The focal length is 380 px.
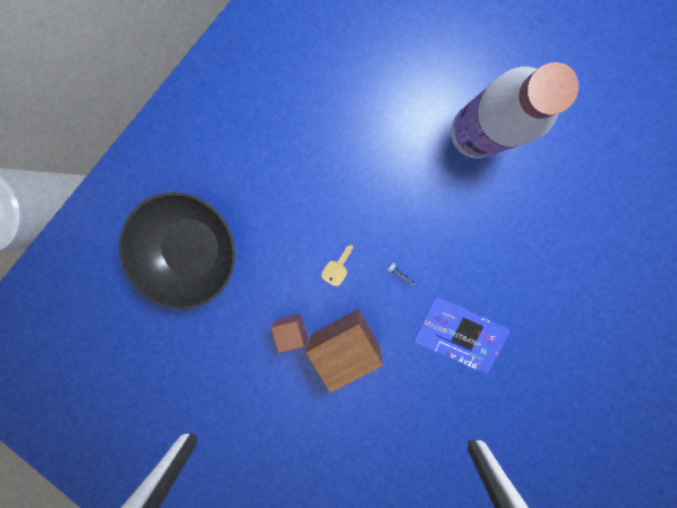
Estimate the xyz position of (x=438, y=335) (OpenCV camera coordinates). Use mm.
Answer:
(105, 86, 406)

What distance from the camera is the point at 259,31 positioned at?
37.1cm

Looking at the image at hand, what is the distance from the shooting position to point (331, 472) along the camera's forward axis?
43.5 centimetres

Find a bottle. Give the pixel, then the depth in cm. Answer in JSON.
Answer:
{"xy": [515, 110], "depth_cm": 25.6}

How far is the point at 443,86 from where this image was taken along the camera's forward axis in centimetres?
37.1

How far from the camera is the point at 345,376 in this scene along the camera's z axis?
363mm

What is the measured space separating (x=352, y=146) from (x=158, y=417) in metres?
0.368

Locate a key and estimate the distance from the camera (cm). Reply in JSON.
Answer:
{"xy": [336, 269], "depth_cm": 39.8}

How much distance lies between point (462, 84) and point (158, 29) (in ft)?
2.011

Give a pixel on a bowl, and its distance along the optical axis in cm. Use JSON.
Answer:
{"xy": [177, 250], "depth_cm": 40.2}

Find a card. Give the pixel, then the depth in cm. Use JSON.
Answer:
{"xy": [462, 335], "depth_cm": 40.4}

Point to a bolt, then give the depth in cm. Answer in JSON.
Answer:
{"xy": [399, 274], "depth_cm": 39.1}

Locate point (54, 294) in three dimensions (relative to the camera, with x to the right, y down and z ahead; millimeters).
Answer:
(-309, 44, 419)

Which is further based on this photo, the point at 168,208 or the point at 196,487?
the point at 196,487

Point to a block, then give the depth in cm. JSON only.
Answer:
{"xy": [344, 351], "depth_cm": 36.0}

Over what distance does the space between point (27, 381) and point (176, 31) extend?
25.82 inches

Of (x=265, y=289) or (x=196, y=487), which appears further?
(x=196, y=487)

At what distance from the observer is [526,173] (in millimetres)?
379

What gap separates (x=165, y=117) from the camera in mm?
387

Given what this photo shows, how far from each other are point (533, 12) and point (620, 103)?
0.393 ft

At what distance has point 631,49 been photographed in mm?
359

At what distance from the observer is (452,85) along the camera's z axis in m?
0.370
